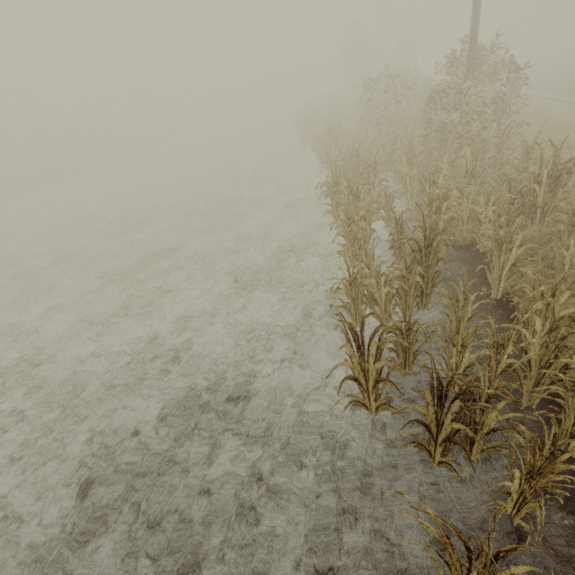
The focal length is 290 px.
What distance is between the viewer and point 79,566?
11.1 feet

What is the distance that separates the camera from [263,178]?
16531 millimetres

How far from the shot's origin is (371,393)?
3.70m

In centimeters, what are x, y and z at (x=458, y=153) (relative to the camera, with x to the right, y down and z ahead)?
(463, -363, 777)

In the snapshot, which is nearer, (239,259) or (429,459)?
(429,459)

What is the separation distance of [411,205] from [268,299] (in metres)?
5.74

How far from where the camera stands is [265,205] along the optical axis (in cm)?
1259

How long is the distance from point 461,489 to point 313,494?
167 cm

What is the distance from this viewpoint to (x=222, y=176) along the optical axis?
19.2 meters

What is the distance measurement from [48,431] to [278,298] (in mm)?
4922

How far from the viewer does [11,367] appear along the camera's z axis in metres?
6.76

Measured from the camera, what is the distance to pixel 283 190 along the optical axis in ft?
45.3

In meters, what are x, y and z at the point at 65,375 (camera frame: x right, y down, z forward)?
(-4.75, 1.89, 6.14)

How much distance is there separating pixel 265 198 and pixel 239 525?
40.1ft

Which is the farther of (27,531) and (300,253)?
(300,253)

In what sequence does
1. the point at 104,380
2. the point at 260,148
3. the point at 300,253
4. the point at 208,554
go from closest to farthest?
the point at 208,554
the point at 104,380
the point at 300,253
the point at 260,148

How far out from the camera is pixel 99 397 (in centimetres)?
545

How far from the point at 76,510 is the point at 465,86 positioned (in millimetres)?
13980

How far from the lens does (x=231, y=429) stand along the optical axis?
439 cm

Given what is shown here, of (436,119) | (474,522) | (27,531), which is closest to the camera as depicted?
(474,522)

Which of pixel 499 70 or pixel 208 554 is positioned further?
pixel 499 70

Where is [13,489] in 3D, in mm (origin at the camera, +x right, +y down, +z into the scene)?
(-4132, 3036, 4328)

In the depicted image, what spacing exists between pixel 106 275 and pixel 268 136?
27.4 metres
